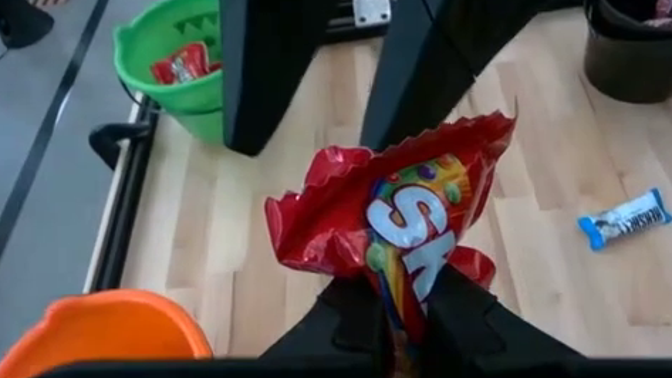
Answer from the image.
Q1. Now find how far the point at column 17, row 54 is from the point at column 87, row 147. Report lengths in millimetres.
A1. Around 829 mm, point to point.

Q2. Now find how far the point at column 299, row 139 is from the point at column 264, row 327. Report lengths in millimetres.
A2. Around 228 mm, point to point.

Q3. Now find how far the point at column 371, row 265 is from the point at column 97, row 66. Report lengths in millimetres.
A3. Around 2352 mm, point to point.

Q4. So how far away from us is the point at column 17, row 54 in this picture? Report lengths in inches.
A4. 88 in or so.

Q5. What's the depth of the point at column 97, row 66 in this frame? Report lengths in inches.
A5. It's about 82 in away.

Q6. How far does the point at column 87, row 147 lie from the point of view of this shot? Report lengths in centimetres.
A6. 183 cm or so.

